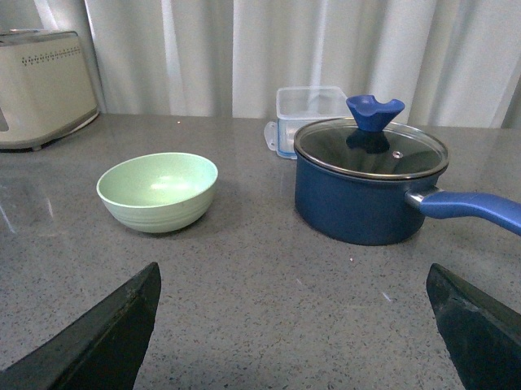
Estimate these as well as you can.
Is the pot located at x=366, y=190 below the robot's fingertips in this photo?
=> No.
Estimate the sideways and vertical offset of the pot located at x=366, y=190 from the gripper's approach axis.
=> Right by 3.6 inches, then down by 3.1 inches.
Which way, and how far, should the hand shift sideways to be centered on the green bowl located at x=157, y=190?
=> Left by 5.7 inches.
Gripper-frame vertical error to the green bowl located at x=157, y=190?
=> Down by 5.2 inches.
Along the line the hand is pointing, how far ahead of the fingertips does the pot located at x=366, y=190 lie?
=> 7.7 inches.
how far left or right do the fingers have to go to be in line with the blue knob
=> Right by 4.3 inches.
